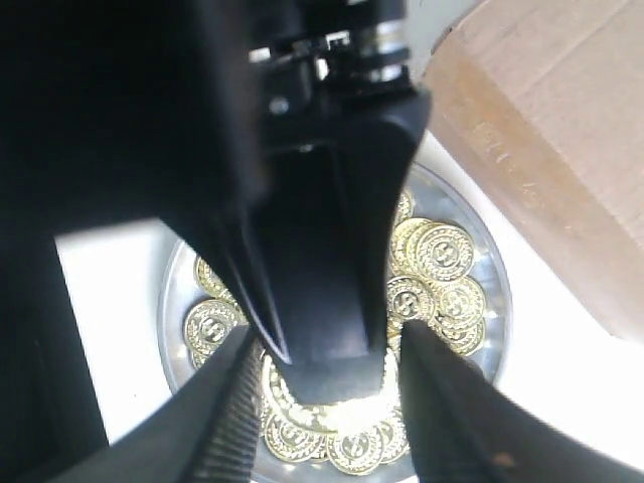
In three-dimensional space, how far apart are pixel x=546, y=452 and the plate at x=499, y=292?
Around 24.0 cm
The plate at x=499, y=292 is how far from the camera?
Around 29.3 cm
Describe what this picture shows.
A black gripper reaches over a round silver plate holding gold-coloured coins, with a brown cardboard box beside it on a white surface.
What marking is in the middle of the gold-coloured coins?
A dollar sign
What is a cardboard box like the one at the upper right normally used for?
It is normally used for storing or shipping things.
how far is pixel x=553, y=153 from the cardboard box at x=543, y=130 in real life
Around 1.0 cm
